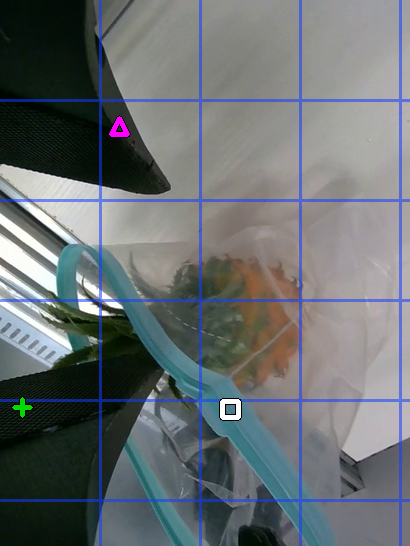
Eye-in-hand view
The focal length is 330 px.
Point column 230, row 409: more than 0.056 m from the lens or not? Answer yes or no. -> yes
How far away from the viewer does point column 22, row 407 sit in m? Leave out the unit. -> 0.087
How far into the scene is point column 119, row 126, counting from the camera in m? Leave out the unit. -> 0.089
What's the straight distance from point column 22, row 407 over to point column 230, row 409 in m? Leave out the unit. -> 0.059
